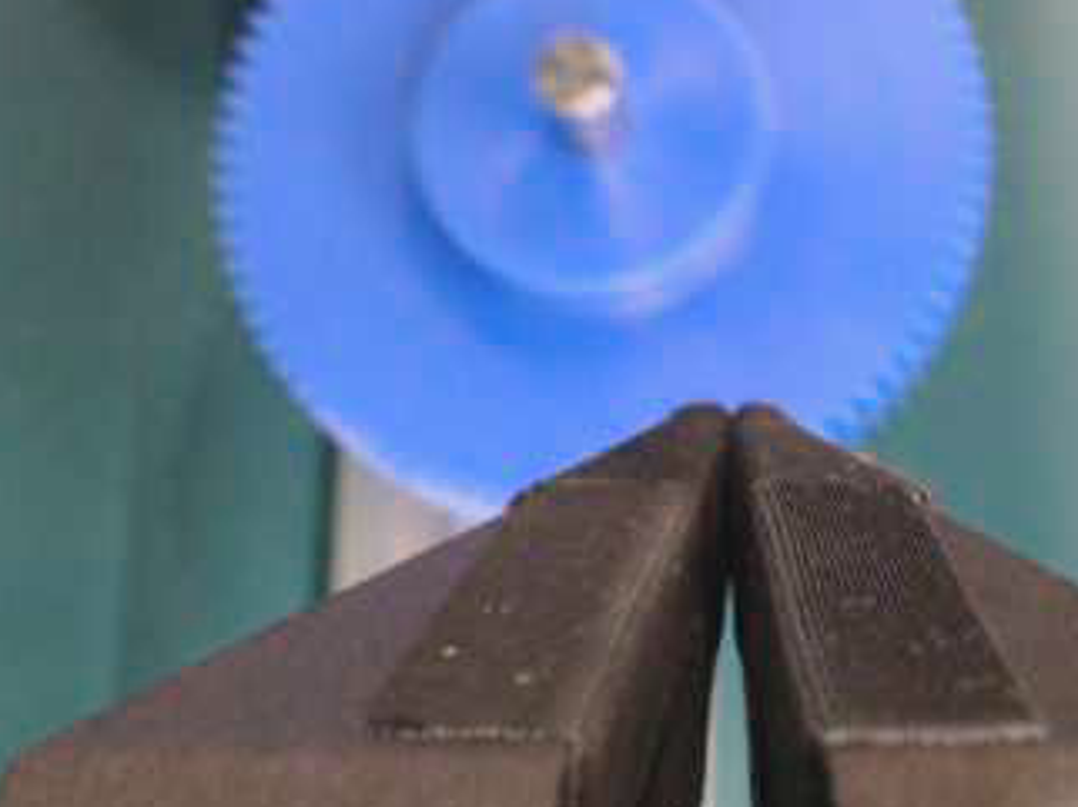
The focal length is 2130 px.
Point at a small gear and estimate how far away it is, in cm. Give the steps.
Position in the image: (610, 138)
Edge pixels: (217, 218), (981, 77)
Size in pixels = sqrt((981 - 217)^2 + (218 - 77)^2) = 777 px
Actual size: about 12.4 cm
Depth = focal length * actual size / size in pixels = 2130 * 12.4 / 777 = 34.0 cm
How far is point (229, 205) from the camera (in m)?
0.342
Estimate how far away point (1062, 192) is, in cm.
38.9
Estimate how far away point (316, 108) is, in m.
0.343
